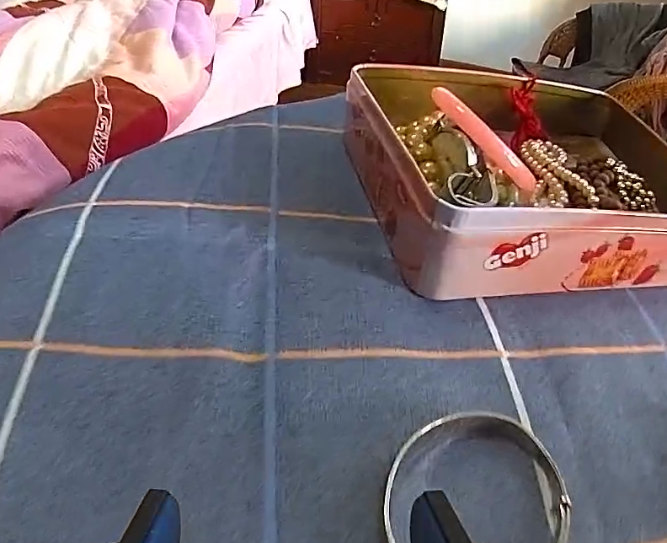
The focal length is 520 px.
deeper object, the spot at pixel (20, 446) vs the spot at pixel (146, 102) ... spot at pixel (146, 102)
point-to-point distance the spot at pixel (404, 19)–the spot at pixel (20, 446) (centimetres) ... 208.6
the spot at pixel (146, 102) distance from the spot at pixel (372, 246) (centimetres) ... 47.5
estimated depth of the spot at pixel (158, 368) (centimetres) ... 17.5
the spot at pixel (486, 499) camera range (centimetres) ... 14.9
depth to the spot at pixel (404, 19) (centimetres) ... 188.8
